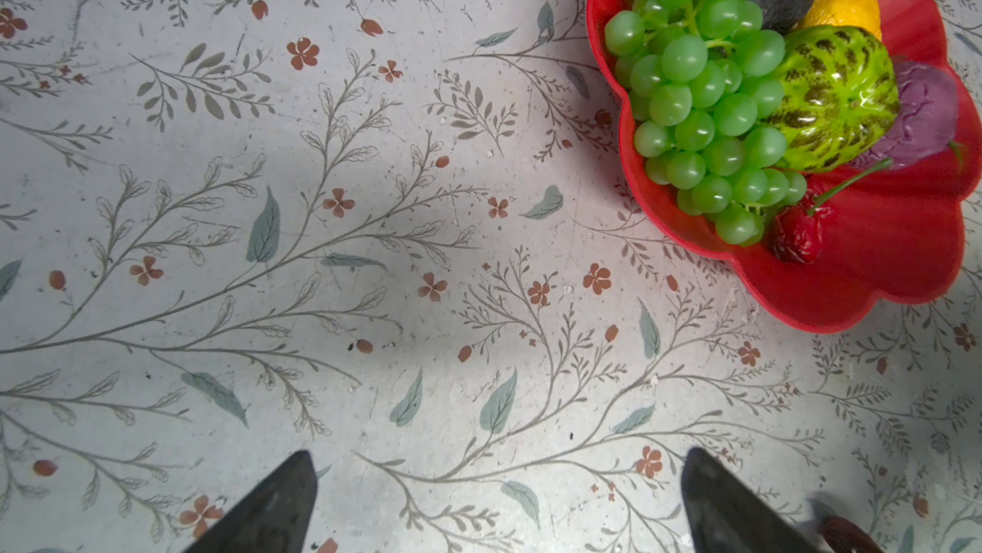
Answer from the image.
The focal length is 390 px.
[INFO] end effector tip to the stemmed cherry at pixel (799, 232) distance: 213 millimeters.
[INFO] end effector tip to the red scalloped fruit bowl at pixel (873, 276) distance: 246 millimeters.
